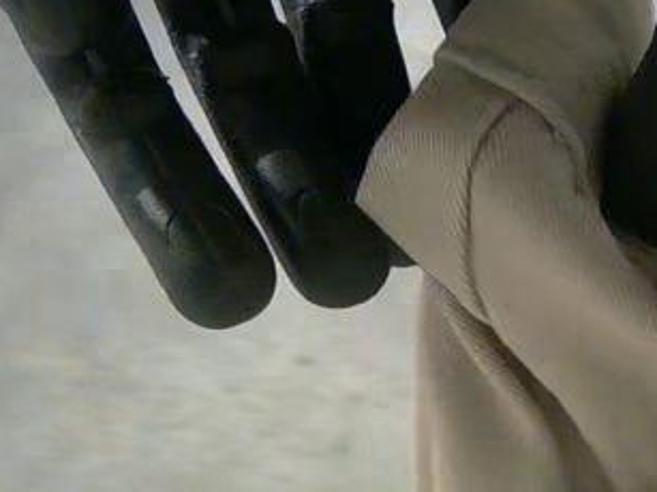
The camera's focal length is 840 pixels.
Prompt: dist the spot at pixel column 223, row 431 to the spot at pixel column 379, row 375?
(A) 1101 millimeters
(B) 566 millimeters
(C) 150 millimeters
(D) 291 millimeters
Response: C

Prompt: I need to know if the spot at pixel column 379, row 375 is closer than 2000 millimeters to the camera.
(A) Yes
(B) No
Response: A

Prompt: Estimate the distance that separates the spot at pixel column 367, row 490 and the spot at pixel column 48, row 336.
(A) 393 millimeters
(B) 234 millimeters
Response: A

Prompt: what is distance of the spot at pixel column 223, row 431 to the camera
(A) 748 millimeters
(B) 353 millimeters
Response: A

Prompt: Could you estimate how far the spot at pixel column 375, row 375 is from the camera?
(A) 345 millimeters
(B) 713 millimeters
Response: B

